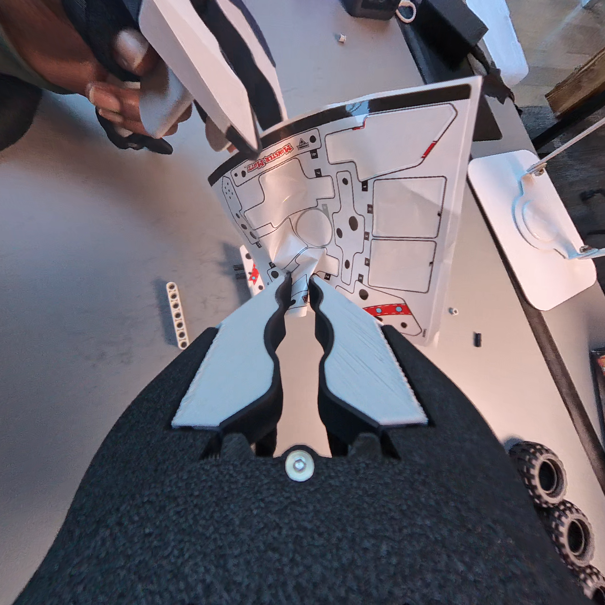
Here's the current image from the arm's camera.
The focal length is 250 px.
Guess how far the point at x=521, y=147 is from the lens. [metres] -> about 0.399 metres
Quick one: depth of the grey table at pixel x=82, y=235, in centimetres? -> about 20.1 centimetres
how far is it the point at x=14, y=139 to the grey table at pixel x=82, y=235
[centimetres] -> about 9.2 centimetres
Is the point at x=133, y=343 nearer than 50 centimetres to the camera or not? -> yep
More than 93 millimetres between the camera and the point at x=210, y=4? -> yep
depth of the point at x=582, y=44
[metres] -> about 2.159 metres
